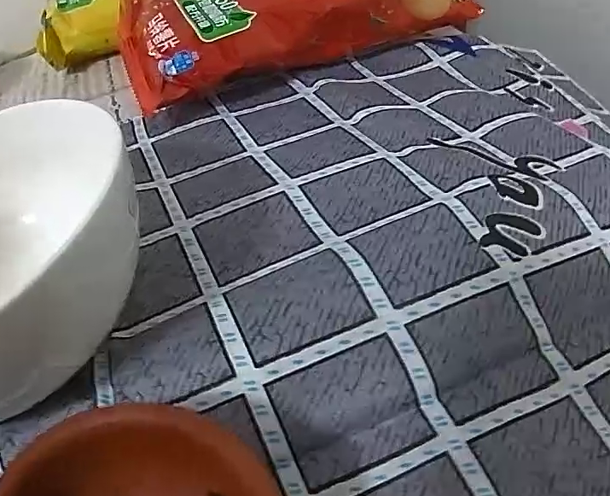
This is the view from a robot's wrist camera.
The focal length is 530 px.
**Does this frame include the orange-brown bowl?**
yes

**The point at (61, 347) nearer to the lens than the point at (113, 2)?**
yes

